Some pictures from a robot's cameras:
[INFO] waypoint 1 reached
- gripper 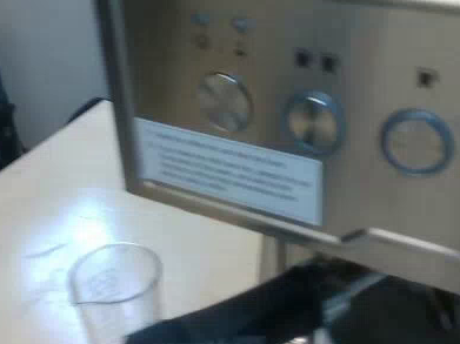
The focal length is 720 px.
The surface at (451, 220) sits 204mm from the camera.
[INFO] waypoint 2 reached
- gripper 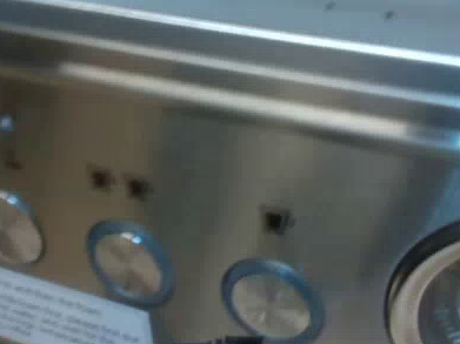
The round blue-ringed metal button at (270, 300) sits 130mm from the camera.
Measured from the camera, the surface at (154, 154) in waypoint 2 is 123mm away.
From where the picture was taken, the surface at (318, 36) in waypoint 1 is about 196mm away.
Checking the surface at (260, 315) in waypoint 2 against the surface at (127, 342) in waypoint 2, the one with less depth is the surface at (260, 315) in waypoint 2.
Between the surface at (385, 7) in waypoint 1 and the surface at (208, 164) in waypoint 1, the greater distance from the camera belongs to the surface at (208, 164) in waypoint 1.
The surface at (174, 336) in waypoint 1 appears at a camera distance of 241mm.
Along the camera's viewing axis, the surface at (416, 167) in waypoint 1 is 201mm out.
